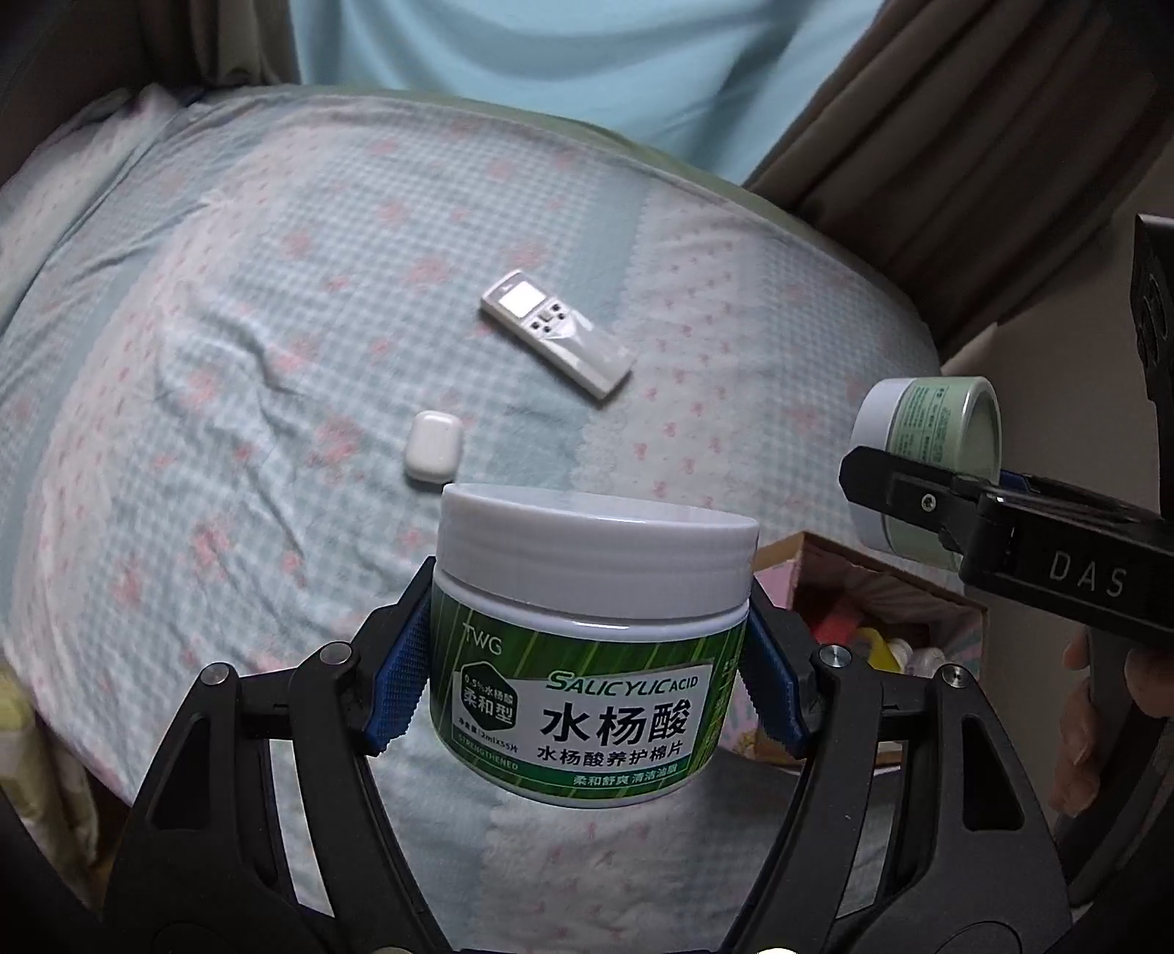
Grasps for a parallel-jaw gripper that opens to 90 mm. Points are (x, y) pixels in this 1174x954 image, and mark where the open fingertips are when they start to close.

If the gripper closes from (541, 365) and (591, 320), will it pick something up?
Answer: Yes

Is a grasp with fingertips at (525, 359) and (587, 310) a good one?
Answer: Yes

